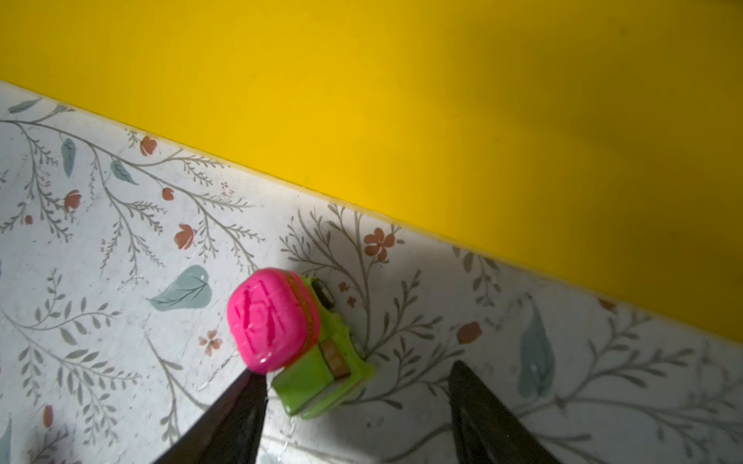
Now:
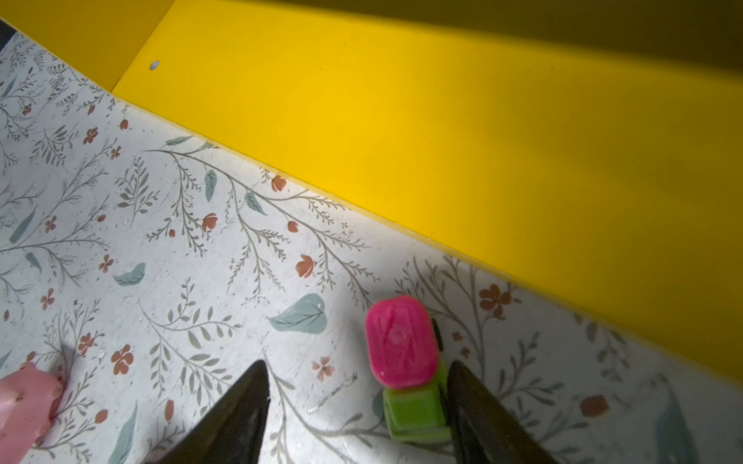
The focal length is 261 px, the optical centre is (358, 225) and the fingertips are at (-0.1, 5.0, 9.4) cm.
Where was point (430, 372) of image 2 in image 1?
[303, 339]
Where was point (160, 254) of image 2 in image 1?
[17, 246]
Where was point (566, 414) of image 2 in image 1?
[444, 345]
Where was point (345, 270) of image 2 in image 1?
[227, 234]
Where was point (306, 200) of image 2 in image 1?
[180, 161]
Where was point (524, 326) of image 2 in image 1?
[407, 266]
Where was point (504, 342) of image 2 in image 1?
[387, 286]
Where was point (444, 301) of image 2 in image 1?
[330, 252]
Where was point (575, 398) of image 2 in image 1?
[452, 329]
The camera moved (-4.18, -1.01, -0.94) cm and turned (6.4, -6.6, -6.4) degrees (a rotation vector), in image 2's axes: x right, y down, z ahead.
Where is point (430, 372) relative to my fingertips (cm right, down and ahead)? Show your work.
Same point in image 1: (303, 339)
Lens distortion: small
With the camera's turn undone = (303, 339) rotated by (-6.4, 6.6, 6.4) degrees = (317, 367)
Disparity in x = 317 - 430 = -113 px
Pixels from centre = 317 - 358 = -41 px
Depth = (focal length * move right - pixels from centre * move ahead) / disparity = (261 * (-4.18) - (-41) * (-0.94)) / (-113) = (-1090.98 - 38.54) / (-113) = -1129.52 / (-113) = 10.0 cm
Right of the camera ~ 2.8 cm
Down from the camera ~ 5.3 cm
Offset = (right, down, depth) - fingertips = (2.8, 5.3, 10.0) - (-0.1, 5.0, 9.4) = (2.9, 0.3, 0.6) cm
If I closed now, would that point be between the fingertips? maybe
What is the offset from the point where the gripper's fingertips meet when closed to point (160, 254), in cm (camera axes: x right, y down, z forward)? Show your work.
Same point in image 1: (17, 246)
Lens distortion: small
With the camera's turn undone = (17, 246) rotated by (-6.4, 6.6, 6.4) degrees = (84, 239)
Disparity in x = 84 - 160 = -76 px
Pixels from centre = 84 - 358 = -274 px
Depth = (focal length * move right - pixels from centre * move ahead) / disparity = (261 * (-4.18) - (-274) * (-0.94)) / (-76) = (-1090.98 - 257.56) / (-76) = -1348.54 / (-76) = 17.7 cm
Right of the camera ~ -13.4 cm
Down from the camera ~ 1.8 cm
Offset = (right, down, depth) - fingertips = (-13.4, 1.8, 17.7) - (-0.1, 5.0, 9.4) = (-13.3, -3.2, 8.3) cm
If I closed now, would that point be between the fingertips? no
